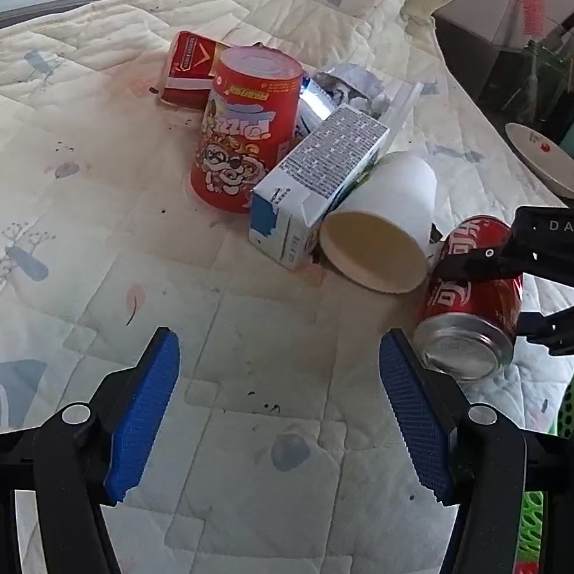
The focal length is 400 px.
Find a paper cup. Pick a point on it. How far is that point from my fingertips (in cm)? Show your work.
Where the fingertips would meet: at (279, 338), depth ≈ 13.1 cm
Paper cup: at (374, 238), depth ≈ 24.7 cm
Forward = object depth − fingertip depth = 24.7 − 13.1 = 11.6 cm
Right of the fingertips ≈ 6.0 cm
Down from the fingertips ≈ -3.2 cm
Distance = √(forward² + right² + down²) = √(11.6² + 6.0² + (-3.2)²) = 13.4 cm
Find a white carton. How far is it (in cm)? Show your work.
Position in the image: (296, 194)
Opposite edges: (281, 160), (340, 199)
Size in pixels = √((340 − 281)² + (199 − 160)²) = 71 px
Real size ≈ 4.3 cm
Depth = focal length × real size / size in pixels = 400 × 4.3 / 71 = 24.2 cm
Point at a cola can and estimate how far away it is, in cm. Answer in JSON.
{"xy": [464, 337], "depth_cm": 20.3}
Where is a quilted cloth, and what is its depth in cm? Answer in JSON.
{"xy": [20, 227], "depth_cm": 24.5}
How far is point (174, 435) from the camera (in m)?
0.181
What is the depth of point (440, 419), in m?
0.075
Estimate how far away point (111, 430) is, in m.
0.070
